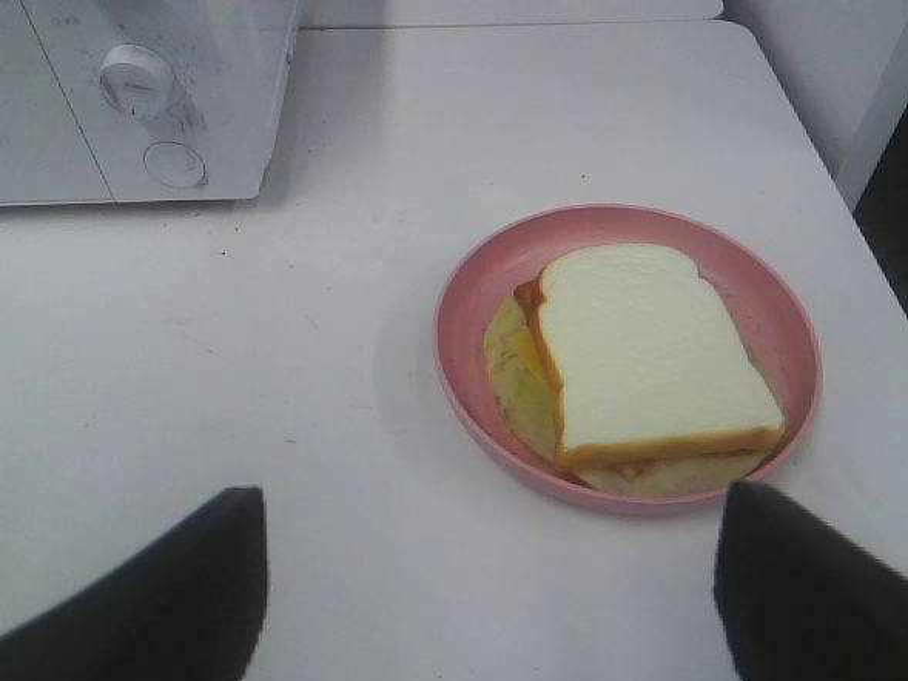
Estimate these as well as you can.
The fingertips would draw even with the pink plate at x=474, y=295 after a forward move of 0.33 meters.
